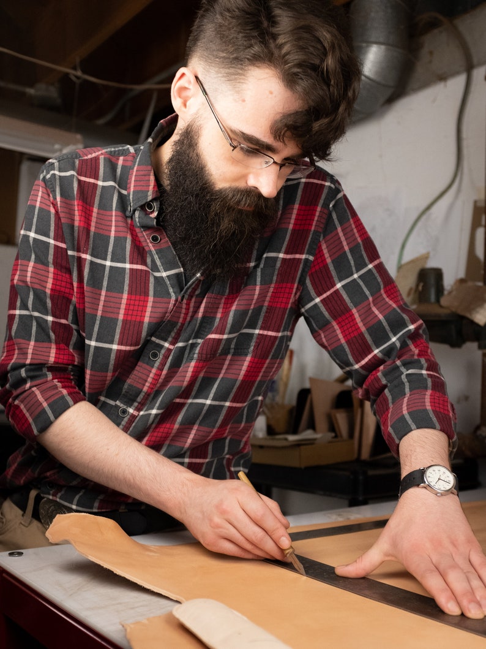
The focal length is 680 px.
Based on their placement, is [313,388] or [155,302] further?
[313,388]

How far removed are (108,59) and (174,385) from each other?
233cm

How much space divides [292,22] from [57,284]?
59 cm

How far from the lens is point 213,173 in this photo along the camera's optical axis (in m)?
1.22

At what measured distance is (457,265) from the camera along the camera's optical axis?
2402 millimetres

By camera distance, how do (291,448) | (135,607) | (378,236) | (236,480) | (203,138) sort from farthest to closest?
1. (378,236)
2. (291,448)
3. (203,138)
4. (236,480)
5. (135,607)

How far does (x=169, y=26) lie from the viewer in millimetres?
3004

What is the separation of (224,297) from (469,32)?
1694 mm

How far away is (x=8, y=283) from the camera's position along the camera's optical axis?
2660 millimetres

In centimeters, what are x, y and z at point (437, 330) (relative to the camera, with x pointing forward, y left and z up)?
(226, -65, -2)

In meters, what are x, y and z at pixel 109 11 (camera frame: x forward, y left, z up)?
(2.72, 0.53, 1.25)

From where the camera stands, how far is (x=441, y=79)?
8.18 ft

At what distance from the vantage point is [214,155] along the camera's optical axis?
47.4 inches

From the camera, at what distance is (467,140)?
2.41 meters

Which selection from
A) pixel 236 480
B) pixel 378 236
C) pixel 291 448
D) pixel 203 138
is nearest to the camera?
pixel 236 480

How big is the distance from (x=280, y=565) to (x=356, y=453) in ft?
4.81

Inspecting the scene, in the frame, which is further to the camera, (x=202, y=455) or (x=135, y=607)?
(x=202, y=455)

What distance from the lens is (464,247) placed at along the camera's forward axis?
2.39m

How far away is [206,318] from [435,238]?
147 cm

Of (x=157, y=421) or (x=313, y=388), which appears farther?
(x=313, y=388)

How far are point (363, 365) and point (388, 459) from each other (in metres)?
1.00

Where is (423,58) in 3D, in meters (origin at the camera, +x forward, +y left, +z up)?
(2.56, -0.68, 1.00)

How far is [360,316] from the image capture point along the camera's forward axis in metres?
1.37
